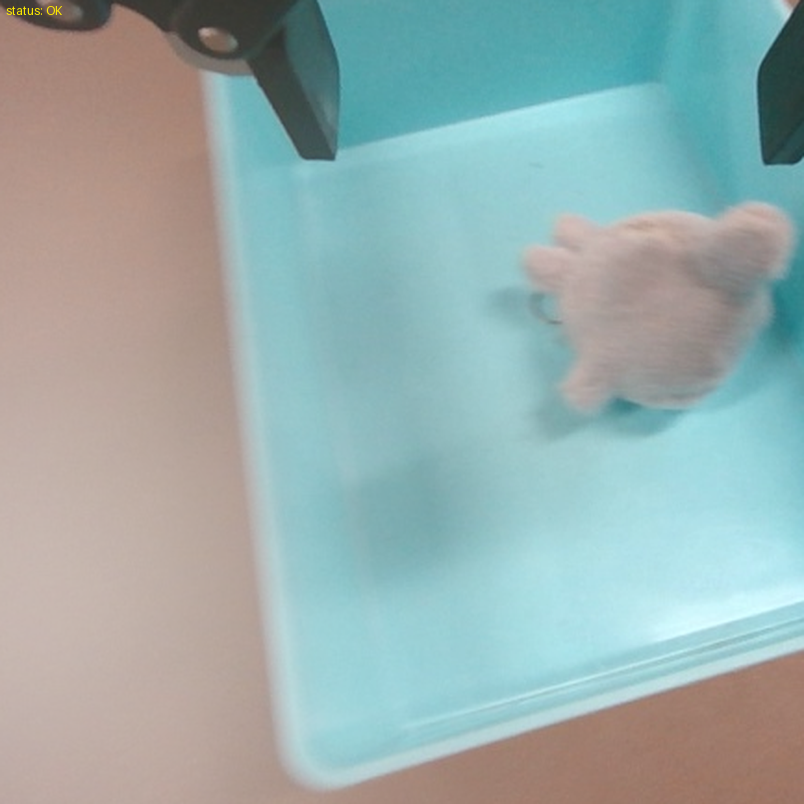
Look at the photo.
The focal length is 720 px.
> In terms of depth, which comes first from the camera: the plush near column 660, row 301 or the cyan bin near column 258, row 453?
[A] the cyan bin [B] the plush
A
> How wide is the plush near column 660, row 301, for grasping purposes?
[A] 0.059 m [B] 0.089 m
B
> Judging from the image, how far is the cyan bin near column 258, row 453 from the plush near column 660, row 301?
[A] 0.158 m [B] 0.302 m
A
